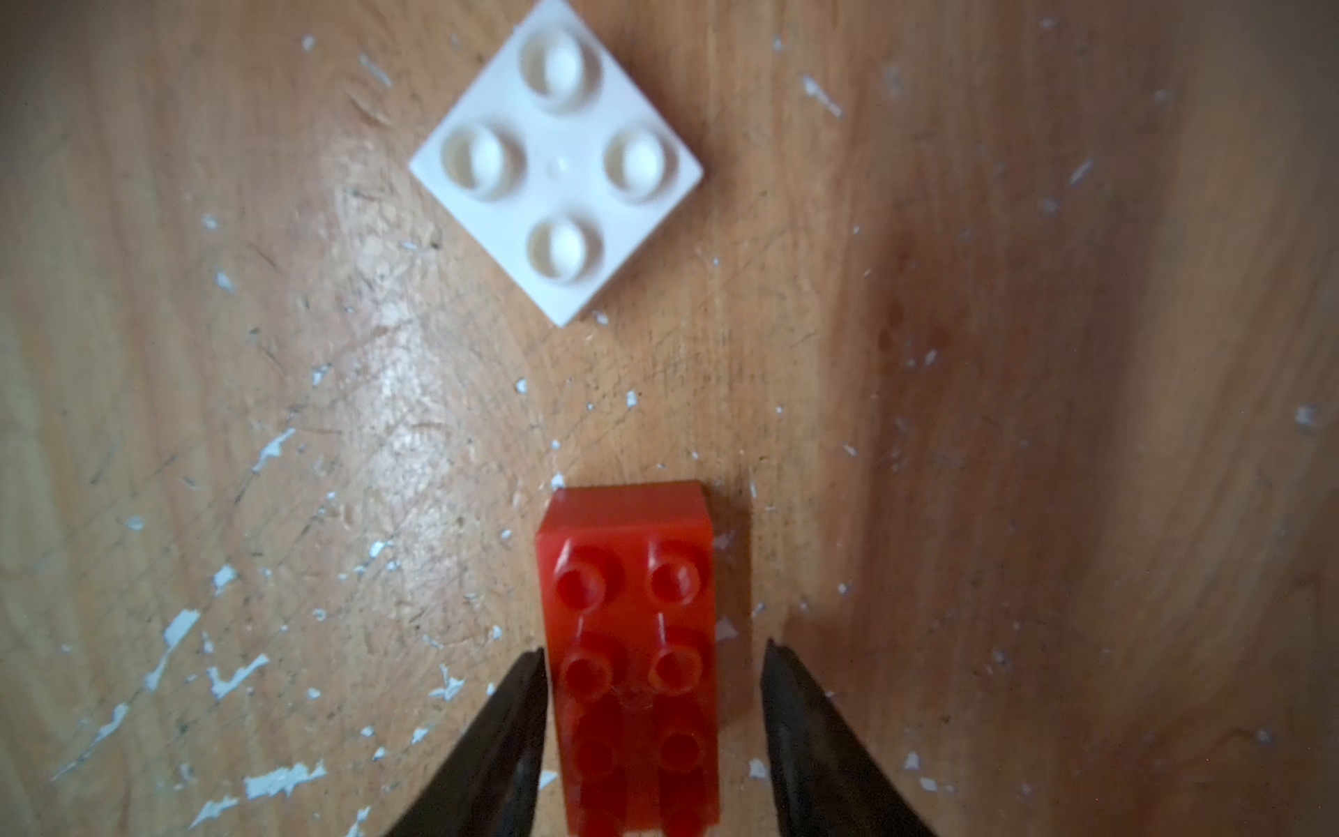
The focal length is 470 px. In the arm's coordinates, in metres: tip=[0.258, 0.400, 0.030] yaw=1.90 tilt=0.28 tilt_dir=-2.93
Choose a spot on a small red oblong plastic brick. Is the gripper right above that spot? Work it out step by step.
Small red oblong plastic brick: pixel (627, 572)
Going straight down, the gripper lands at: (658, 675)
Error right in the picture ≈ -0.006 m
Error up in the picture ≈ 0.025 m
Picture right, in the arm's axes = (cos(yaw), sin(yaw)) = (cos(1.90), sin(1.90)) = (-0.323, 0.946)
Picture up, in the arm's axes = (-sin(yaw), cos(yaw)) = (-0.946, -0.323)
Move = error right × picture right + error up × picture up = -0.006 × (-0.323, 0.946) + 0.025 × (-0.946, -0.323) = (-0.022, -0.014) m
Goal = tip + move = (0.258, 0.400) + (-0.022, -0.014) = (0.236, 0.386) m
Distance to move = √((-0.022)² + (-0.014)²) = 0.026 m
Lined up (within 0.02 m)? 0.026 ≥ 0.02, so no
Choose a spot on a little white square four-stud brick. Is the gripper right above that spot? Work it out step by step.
Little white square four-stud brick: pixel (557, 158)
Going straight down, the gripper lands at: (658, 675)
Error right in the picture ≈ -0.016 m
Error up in the picture ≈ 0.088 m
Picture right, in the arm's axes = (cos(yaw), sin(yaw)) = (cos(1.90), sin(1.90)) = (-0.323, 0.946)
Picture up, in the arm's axes = (-sin(yaw), cos(yaw)) = (-0.946, -0.323)
Move = error right × picture right + error up × picture up = -0.016 × (-0.323, 0.946) + 0.088 × (-0.946, -0.323) = (-0.078, -0.044) m
Goal = tip + move = (0.258, 0.400) + (-0.078, -0.044) = (0.180, 0.356) m
Distance to move = √((-0.078)² + (-0.044)²) = 0.090 m
Lined up (within 0.02 m)? 0.090 ≥ 0.02, so no
